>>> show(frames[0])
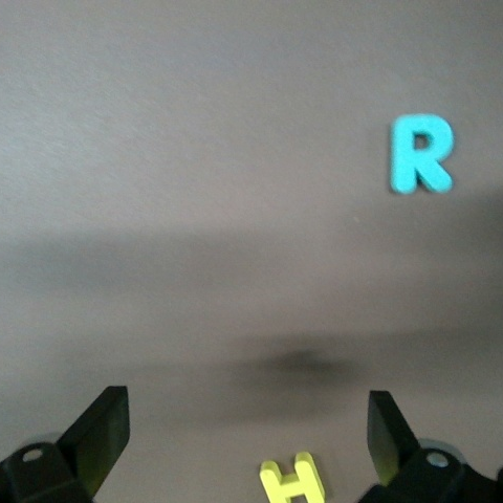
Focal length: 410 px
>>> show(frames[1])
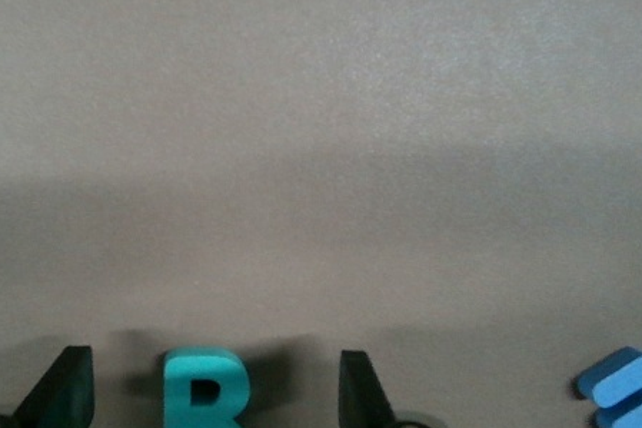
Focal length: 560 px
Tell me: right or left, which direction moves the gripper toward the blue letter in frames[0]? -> Right
